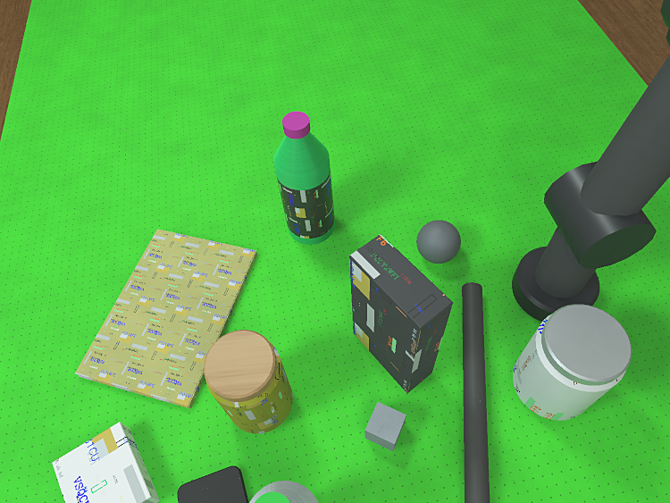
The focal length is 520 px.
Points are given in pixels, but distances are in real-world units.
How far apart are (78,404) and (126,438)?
0.312ft

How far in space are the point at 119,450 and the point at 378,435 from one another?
274 millimetres

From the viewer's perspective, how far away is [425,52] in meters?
0.93

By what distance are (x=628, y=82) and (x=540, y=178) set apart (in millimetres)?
275

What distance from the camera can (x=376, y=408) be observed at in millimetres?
555

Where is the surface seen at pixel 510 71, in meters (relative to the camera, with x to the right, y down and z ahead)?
(0.302, -0.309, 0.891)

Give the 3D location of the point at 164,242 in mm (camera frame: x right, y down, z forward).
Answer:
(-235, -12, 717)

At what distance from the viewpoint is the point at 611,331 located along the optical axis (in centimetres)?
49.4

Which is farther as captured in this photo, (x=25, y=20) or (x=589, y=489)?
(x=25, y=20)

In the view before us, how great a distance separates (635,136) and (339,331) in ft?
1.24

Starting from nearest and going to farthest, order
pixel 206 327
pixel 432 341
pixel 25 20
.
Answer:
pixel 432 341
pixel 206 327
pixel 25 20

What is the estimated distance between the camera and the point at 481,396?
0.56 metres

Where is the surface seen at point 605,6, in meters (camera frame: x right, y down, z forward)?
(1.097, -0.994, 2.100)

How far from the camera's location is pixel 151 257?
27.72 inches

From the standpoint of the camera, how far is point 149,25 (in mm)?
1019

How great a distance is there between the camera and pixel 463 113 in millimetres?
841

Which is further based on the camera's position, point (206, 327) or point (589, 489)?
point (206, 327)

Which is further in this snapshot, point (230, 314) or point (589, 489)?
point (230, 314)

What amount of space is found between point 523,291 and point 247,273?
349 mm

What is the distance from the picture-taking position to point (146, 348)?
24.85 inches

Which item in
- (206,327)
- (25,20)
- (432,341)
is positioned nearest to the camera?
(432,341)

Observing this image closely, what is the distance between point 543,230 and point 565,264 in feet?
0.51

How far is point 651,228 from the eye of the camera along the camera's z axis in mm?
486
